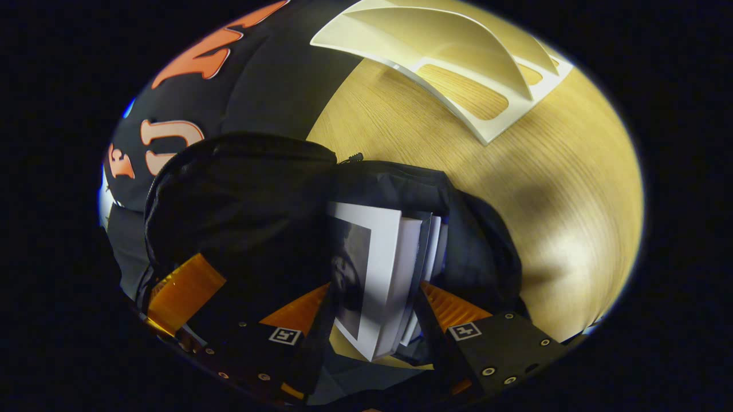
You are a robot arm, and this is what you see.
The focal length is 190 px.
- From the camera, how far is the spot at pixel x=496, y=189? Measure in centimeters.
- 13.3 cm.
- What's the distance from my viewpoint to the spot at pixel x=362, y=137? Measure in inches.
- 12.0 in.
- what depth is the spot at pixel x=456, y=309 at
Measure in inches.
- 3.3 in.
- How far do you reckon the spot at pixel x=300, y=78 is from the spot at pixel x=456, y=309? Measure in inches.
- 24.3 in.
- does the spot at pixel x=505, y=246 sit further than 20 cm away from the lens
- Nope.
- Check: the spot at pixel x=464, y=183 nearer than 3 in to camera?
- Nope.
